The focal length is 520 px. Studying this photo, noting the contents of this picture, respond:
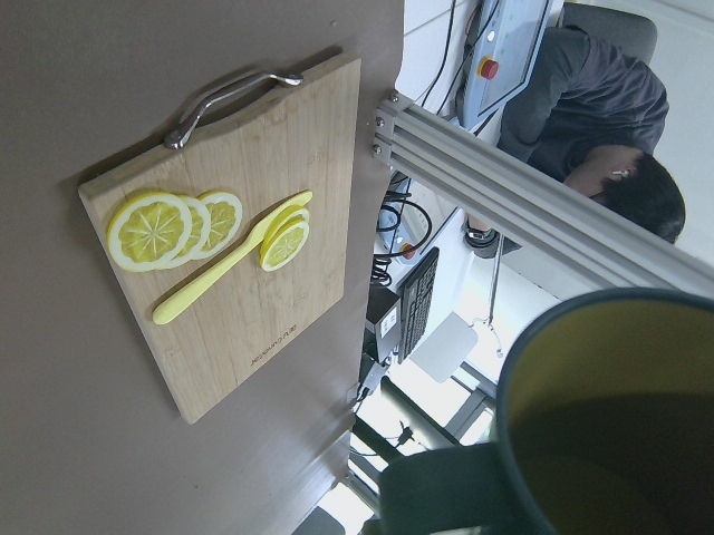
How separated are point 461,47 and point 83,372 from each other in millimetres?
689

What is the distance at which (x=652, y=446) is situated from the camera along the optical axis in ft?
0.559

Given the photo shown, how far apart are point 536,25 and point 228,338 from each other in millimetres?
763

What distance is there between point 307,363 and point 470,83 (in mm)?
510

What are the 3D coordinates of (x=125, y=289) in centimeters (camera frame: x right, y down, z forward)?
(-16.4, 1.3, 36.7)

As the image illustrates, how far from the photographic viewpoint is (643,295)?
0.143 m

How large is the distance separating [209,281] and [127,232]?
10.2cm

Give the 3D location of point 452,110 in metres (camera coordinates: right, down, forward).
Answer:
(0.163, -0.275, 0.892)

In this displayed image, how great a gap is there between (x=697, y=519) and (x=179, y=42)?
1.100 feet

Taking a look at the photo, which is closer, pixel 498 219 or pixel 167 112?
pixel 167 112

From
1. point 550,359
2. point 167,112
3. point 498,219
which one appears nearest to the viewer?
point 550,359

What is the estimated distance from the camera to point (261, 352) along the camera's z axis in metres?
0.583

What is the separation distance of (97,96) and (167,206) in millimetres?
78

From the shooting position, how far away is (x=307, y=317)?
0.625m

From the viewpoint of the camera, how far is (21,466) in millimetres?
407

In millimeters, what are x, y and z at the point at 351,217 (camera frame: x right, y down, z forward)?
(-7, -60, 594)

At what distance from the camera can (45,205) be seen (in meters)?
0.298

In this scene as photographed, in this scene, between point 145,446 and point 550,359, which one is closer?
point 550,359

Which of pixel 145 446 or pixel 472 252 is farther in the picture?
pixel 472 252

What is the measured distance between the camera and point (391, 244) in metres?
0.878

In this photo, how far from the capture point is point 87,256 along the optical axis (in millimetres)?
342

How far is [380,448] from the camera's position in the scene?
1215mm

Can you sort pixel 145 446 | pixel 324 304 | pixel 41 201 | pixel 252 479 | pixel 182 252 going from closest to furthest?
pixel 41 201
pixel 182 252
pixel 145 446
pixel 324 304
pixel 252 479
